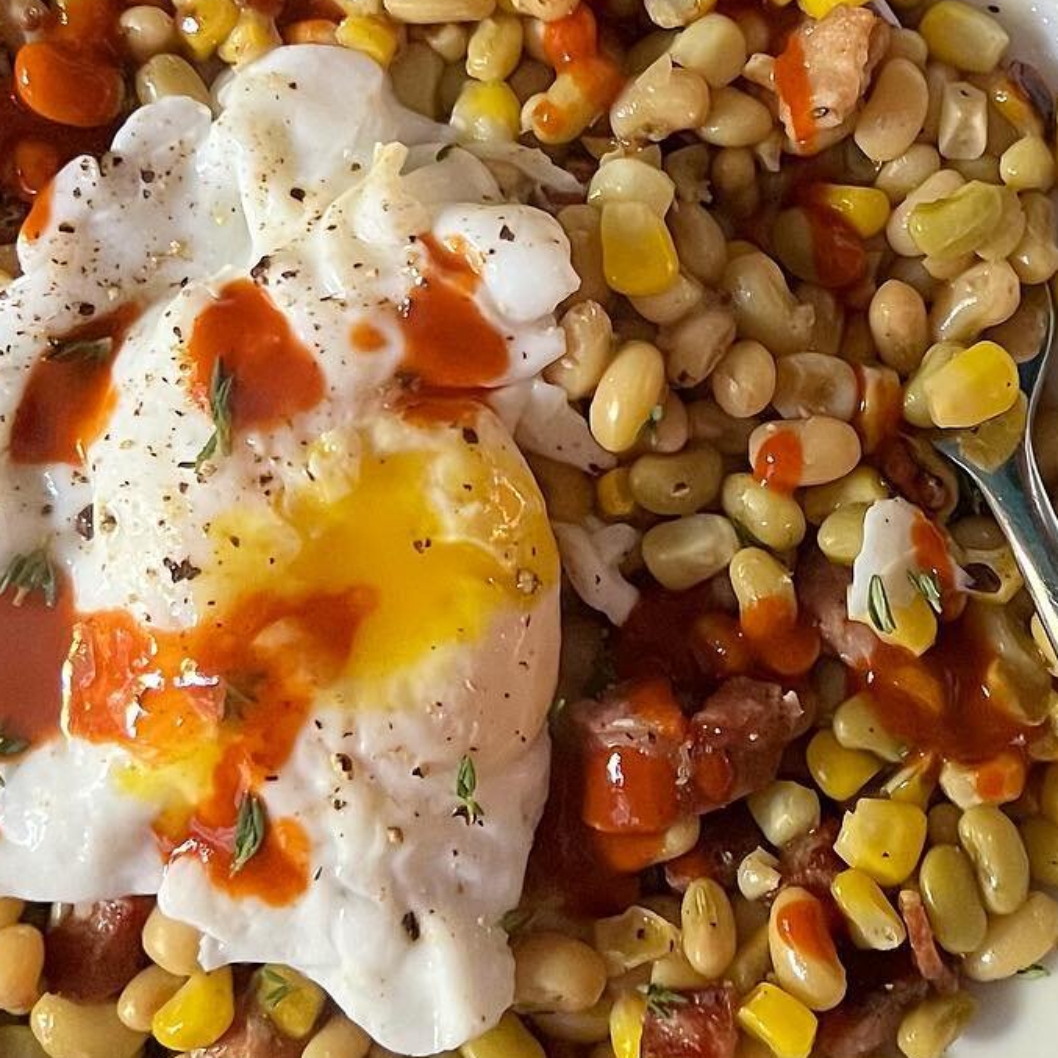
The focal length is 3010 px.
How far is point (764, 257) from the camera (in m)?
0.342
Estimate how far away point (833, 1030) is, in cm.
32.9
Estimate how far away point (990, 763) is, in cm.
33.0
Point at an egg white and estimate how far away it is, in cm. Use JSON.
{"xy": [161, 518], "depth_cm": 32.2}
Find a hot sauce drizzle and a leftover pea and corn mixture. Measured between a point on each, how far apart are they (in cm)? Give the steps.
Hot sauce drizzle: pixel (71, 393), depth ≈ 33.3 cm
Leftover pea and corn mixture: pixel (394, 461), depth ≈ 32.5 cm
Gap in the image plane ≈ 3.7 cm
Depth gap = 33.3 - 32.5 = 0.8 cm
Straight-line distance = sqrt(gap in the image plane^2 + depth gap^2) = sqrt(3.7^2 + 0.8^2) = 3.8 cm
